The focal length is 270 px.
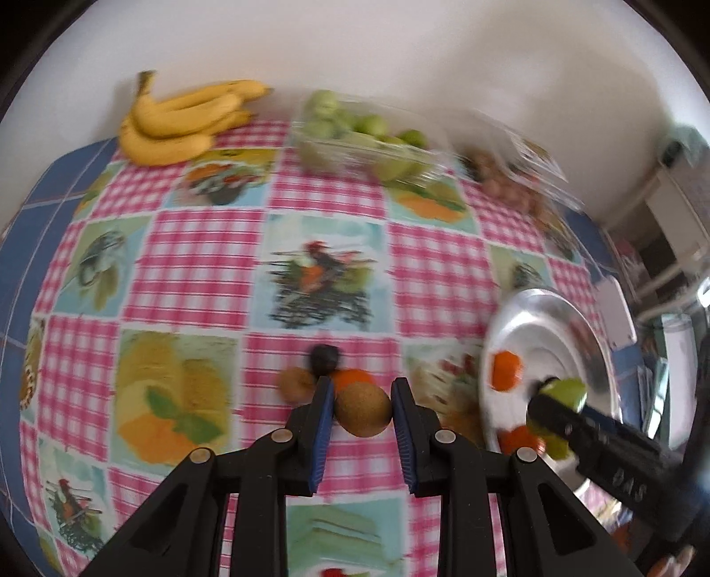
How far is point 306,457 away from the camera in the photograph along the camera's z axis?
0.223 feet

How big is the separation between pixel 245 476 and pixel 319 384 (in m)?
0.06

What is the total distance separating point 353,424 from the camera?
0.11m

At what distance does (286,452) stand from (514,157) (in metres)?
0.40

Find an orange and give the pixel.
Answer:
(353, 380)

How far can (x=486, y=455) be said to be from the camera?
68 millimetres

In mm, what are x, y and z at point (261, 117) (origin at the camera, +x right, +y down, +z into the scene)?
(-149, -294, 315)

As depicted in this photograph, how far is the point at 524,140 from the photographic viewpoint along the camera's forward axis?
31.2cm

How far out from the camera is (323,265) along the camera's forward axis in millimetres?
238

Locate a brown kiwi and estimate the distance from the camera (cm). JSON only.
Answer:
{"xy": [363, 411], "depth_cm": 10.6}

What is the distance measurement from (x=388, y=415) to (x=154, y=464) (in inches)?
7.29

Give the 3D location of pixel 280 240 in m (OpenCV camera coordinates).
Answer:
(-0.073, -0.066, 0.237)

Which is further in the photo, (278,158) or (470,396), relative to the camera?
(278,158)

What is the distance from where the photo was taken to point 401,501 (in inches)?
6.80

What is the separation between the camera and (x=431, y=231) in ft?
0.93

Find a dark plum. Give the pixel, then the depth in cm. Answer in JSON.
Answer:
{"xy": [325, 358], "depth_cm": 18.3}

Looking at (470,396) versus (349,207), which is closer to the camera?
(470,396)

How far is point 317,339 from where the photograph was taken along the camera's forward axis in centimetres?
21.1

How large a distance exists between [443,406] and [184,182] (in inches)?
14.10

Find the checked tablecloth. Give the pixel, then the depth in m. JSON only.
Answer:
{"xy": [195, 266], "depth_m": 0.209}

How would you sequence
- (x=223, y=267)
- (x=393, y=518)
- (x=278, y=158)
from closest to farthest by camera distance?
(x=393, y=518) → (x=223, y=267) → (x=278, y=158)
